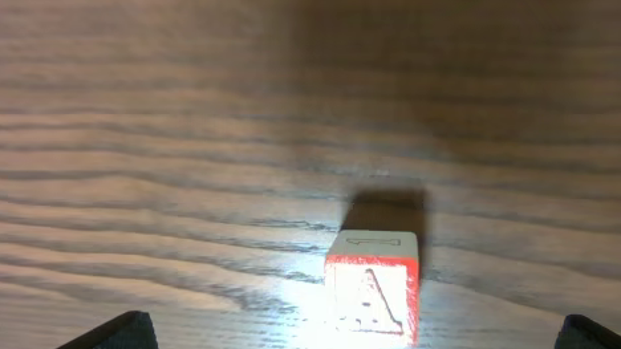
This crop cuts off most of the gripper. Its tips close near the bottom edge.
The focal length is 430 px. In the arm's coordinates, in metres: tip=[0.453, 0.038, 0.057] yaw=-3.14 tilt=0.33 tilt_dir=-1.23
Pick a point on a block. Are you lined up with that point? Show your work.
Block: pixel (372, 256)
Spot straight below the gripper: (361, 277)
Gap right in the image ≈ 0.003 m
Gap up in the image ≈ 0.005 m
Image right, in the arm's axes = (cos(yaw), sin(yaw)) = (cos(-3.14), sin(-3.14)) = (-1.000, -0.002)
Image up, in the arm's axes = (-sin(yaw), cos(yaw)) = (0.002, -1.000)
Move = gap right · image right + gap up · image up = 0.003 · (-1.000, -0.002) + 0.005 · (0.002, -1.000) = (-0.003, -0.005) m
Target = tip + move = (0.453, 0.038) + (-0.003, -0.005) = (0.450, 0.033) m
Length of the move = √((-0.003)² + (-0.005)²) = 0.006 m
Lined up (within 0.02 m)? 0.006 < 0.02, so yes
